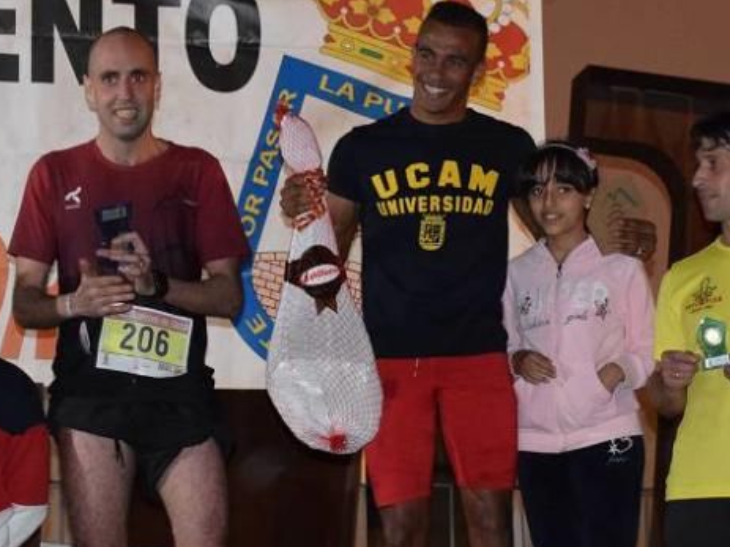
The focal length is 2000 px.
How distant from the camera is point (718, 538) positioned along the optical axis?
15.3 feet

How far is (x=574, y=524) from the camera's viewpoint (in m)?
5.05

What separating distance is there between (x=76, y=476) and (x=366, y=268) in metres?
0.92

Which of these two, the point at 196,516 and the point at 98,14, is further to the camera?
the point at 98,14

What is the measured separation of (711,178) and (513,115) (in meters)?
1.97

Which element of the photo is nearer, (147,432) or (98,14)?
(147,432)

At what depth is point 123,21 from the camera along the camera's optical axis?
672 centimetres

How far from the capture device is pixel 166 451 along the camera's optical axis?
5.00 metres

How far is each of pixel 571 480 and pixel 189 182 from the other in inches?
48.9

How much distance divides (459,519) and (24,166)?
421cm

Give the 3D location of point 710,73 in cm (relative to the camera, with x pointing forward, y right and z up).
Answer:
(1028, 177, 103)

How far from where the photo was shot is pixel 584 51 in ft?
33.3

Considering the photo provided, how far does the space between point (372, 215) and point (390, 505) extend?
2.47 feet

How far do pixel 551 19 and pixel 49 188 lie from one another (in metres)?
5.37

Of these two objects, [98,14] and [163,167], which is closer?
[163,167]

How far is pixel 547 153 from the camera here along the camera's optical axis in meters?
5.22

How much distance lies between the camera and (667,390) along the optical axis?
4.84 metres

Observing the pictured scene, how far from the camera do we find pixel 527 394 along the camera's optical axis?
5.15m

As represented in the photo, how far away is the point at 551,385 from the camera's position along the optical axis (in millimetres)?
5115

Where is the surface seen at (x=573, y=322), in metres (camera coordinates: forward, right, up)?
(5.17, 0.54, -0.13)

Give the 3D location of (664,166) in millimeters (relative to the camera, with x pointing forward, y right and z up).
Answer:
(6935, 1038, 371)
